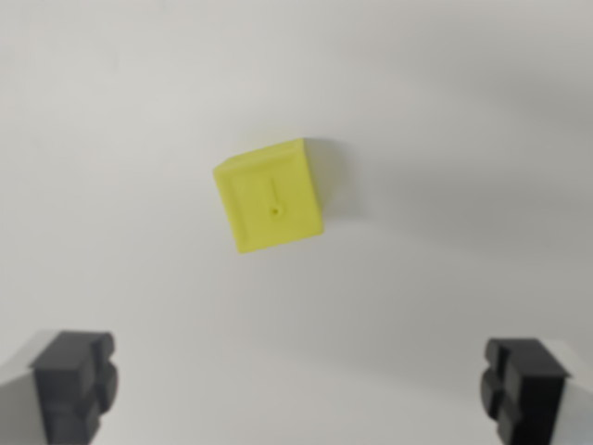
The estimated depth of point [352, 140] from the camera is 12.4 inches.
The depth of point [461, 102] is 12.2 inches.
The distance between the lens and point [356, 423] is 14.5 inches.
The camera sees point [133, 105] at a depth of 12.2 inches.
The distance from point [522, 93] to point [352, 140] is 4.5 inches.
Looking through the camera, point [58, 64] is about 12.0 inches away.
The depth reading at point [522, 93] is 12.1 inches.
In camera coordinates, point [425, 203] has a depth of 12.8 inches.
